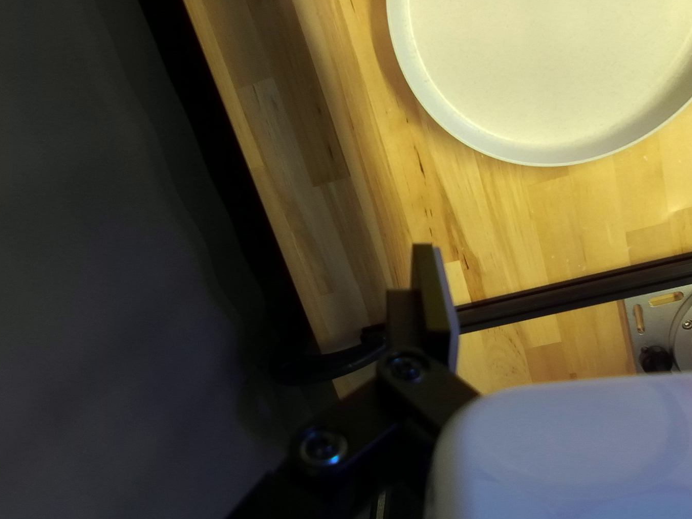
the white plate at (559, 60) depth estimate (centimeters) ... 41.1
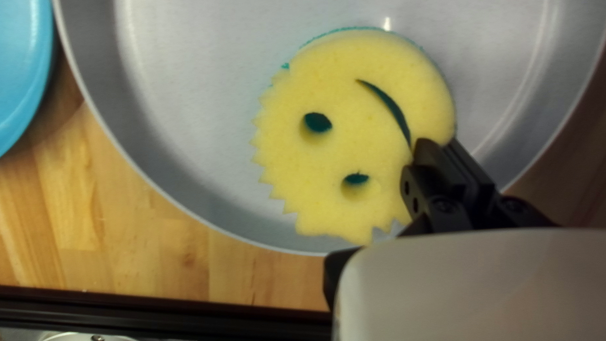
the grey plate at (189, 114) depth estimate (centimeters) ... 19.1
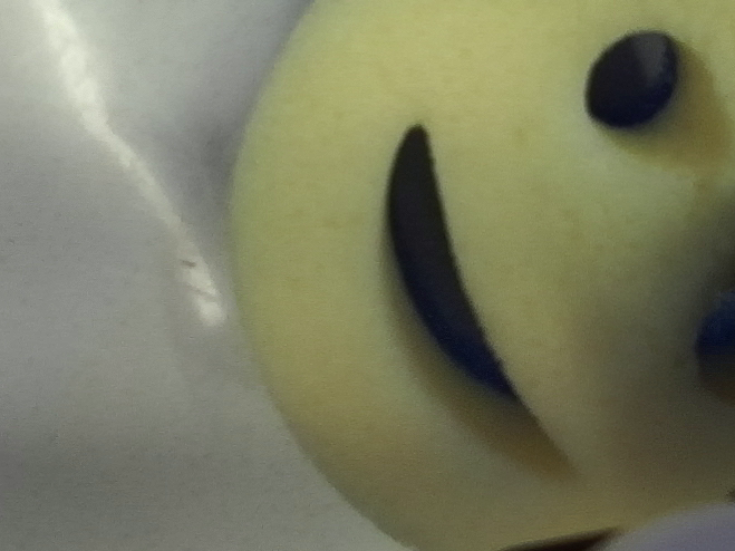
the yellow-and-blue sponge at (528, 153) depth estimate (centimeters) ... 15.2
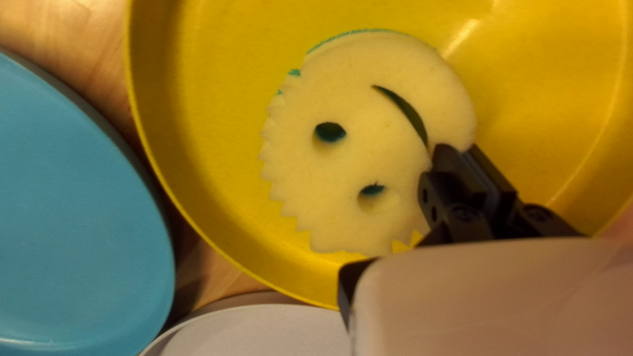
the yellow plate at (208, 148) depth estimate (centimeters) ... 19.4
